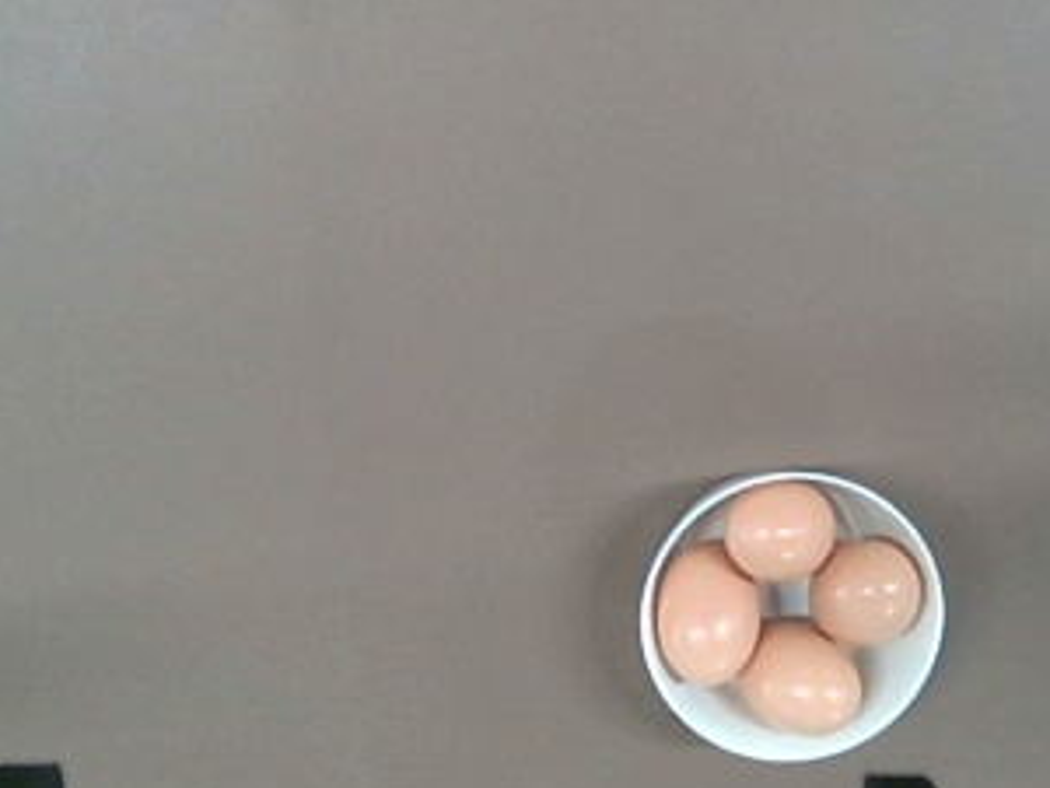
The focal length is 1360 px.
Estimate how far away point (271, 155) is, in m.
0.54
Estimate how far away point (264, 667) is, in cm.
57.5
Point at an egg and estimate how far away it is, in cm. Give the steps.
Location: (803, 681)
Opposite edges: (756, 649), (849, 724)
Span in pixels = √((849 − 756)² + (724 − 649)²) = 119 px
True span ≈ 4.6 cm
Distance from the camera = focal length × true span / span in pixels = 1360 × 4.6 / 119 = 52.6 cm
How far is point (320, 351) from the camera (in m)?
0.56
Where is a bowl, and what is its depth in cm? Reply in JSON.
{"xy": [894, 670], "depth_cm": 53.5}
